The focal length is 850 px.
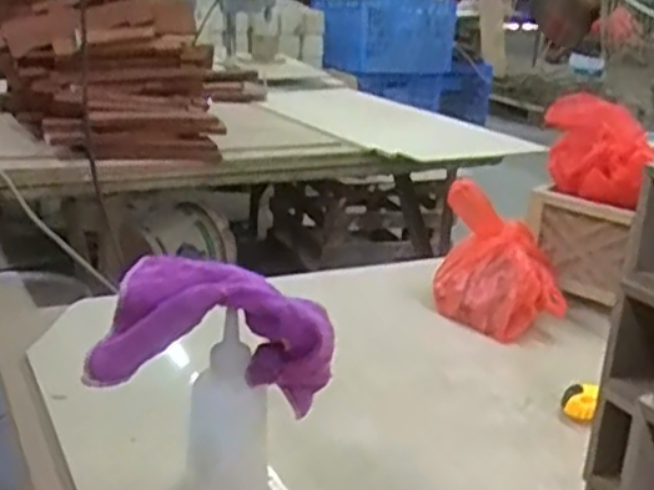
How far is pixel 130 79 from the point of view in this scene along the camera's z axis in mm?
1470

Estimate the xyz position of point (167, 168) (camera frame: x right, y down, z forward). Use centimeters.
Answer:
(-29.0, -13.9, 153.8)

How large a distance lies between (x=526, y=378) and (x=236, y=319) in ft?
1.225

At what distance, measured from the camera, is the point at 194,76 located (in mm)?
1605

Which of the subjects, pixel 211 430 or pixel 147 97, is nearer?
pixel 211 430

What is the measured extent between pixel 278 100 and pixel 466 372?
1.424m

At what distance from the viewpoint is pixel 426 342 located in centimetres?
88.1

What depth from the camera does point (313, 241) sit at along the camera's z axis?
2.983 m

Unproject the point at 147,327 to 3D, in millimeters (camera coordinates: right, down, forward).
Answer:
(-121, 55, 568)

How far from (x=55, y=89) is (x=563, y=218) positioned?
963mm

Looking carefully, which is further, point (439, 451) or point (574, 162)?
point (574, 162)

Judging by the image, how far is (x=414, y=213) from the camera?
2.396 m

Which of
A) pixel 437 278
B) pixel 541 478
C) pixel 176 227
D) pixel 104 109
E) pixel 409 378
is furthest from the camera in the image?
pixel 176 227

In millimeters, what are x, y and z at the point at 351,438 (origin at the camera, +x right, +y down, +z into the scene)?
(19, 151, 662)

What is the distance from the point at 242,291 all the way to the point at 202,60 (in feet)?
3.762

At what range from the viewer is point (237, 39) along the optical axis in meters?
2.635

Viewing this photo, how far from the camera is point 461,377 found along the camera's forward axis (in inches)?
32.65

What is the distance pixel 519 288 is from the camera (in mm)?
914

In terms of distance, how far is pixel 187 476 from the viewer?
2.028ft

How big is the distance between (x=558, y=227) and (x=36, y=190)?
925 millimetres

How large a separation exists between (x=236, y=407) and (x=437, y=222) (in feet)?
6.098

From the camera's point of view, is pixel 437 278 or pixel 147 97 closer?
pixel 437 278

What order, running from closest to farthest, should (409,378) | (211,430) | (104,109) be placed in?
(211,430), (409,378), (104,109)
